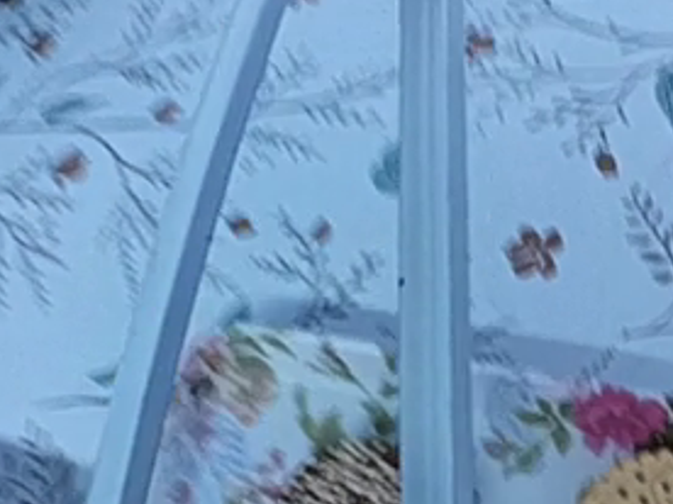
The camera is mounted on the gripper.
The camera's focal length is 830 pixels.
Q1. which is deeper the point at 52,237 or the point at 562,322
A1. the point at 52,237

Q2. What's the depth to the point at 110,256? Use centimeters.
A2. 27.5 centimeters

Q3. How far away does the point at 391,62 sit from the point where this was shot? Use centimeters.
A3. 27.8 centimeters

